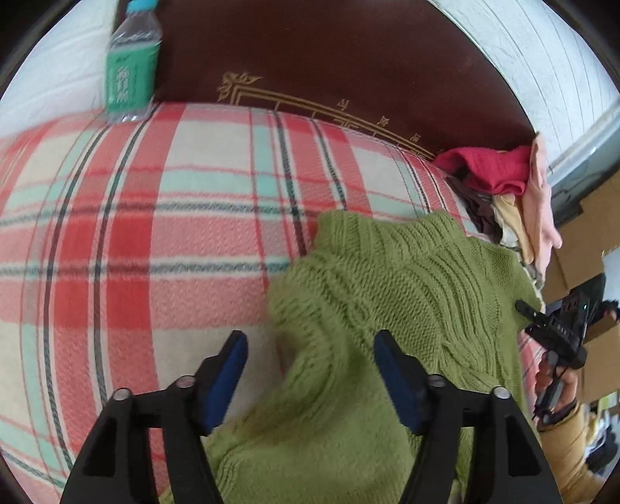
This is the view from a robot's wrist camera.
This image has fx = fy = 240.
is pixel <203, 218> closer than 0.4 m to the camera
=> yep
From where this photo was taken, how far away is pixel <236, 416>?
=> Close to 11.6 cm.
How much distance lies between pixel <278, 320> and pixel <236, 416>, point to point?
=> It comes to 6.5 cm.
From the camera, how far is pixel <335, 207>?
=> 21.1 cm or so.
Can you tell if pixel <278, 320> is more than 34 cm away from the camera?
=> nope
